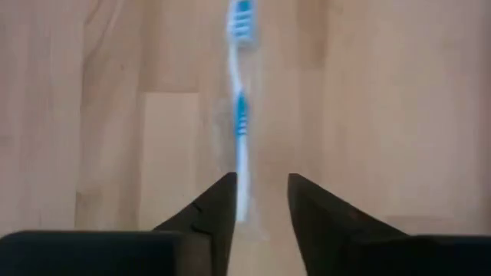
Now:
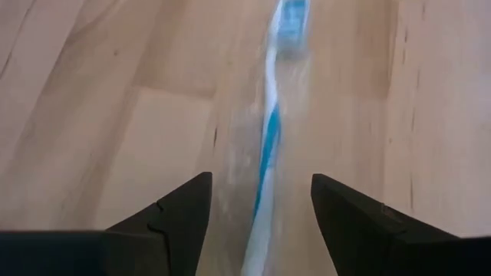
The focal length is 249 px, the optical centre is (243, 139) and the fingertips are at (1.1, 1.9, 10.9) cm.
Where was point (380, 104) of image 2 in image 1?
[319, 72]
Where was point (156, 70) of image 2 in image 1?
[153, 78]
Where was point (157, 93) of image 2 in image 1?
[158, 96]
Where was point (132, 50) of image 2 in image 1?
[132, 64]
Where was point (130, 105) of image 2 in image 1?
[142, 107]
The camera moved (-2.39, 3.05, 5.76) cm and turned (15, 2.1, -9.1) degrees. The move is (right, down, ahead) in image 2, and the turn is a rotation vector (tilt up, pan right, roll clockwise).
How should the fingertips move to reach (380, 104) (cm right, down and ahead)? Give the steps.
Same point in image 1: (319, 72)
Lens distortion: small
With the camera's turn undone = (319, 72) rotated by (-15, -2.1, 9.1) degrees = (311, 150)
Shift in x = 311 − 380 = -69 px
Pixels from centre = 311 − 243 = 68 px
Depth = (focal length × move right − pixels from centre × move ahead) / shift = (249 × (-2.39) − 68 × 5.76) / (-69) = (-595.11 − 391.68) / (-69) = -986.79 / (-69) = 14.3 cm
Right of the camera = (x − centre x) × depth / focal length = (380 − 243) × 14.3 / 249 = 7.9 cm
Down from the camera = (y − centre y) × depth / focal length = (104 − 139) × 14.3 / 249 = -2.0 cm
From the fingertips = (right, down, depth) − fingertips = (7.9, -2.0, 14.3) − (1.1, 1.9, 10.9) = (6.8, -3.9, 3.4) cm
Between the fingers? no
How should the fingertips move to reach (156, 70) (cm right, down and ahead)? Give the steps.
Same point in image 1: (153, 78)
Lens distortion: small
With the camera's turn undone = (153, 78) rotated by (-15, -2.1, 9.1) degrees = (151, 130)
Shift in y = 130 − 70 = 60 px
Pixels from centre = 130 − 139 = -9 px
Depth = (focal length × move down − pixels from centre × move ahead) / shift = (249 × 3.05 − (-9) × 5.76) / 60 = (759.45 − (-51.84)) / 60 = 811.29 / 60 = 13.5 cm
Right of the camera = (x − centre x) × depth / focal length = (156 − 243) × 13.5 / 249 = -4.7 cm
Down from the camera = (y − centre y) × depth / focal length = (70 − 139) × 13.5 / 249 = -3.7 cm
From the fingertips = (right, down, depth) − fingertips = (-4.7, -3.7, 13.5) − (1.1, 1.9, 10.9) = (-5.8, -5.6, 2.6) cm
Between the fingers? no
